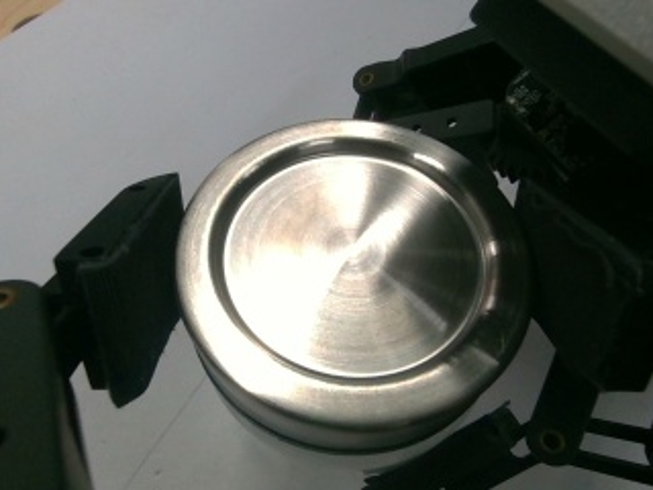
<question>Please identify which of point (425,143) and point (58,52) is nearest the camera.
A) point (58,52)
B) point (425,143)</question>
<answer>B</answer>
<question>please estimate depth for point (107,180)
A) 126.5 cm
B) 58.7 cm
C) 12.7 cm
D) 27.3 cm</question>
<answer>D</answer>
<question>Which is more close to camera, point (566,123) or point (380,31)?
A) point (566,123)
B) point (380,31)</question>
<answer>A</answer>
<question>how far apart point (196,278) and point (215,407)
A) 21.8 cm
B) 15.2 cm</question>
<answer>B</answer>
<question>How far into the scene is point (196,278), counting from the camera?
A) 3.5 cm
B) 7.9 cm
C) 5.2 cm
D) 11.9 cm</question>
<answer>B</answer>
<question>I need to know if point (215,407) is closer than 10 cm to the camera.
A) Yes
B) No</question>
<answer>B</answer>
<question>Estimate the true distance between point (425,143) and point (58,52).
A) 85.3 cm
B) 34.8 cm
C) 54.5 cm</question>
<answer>B</answer>
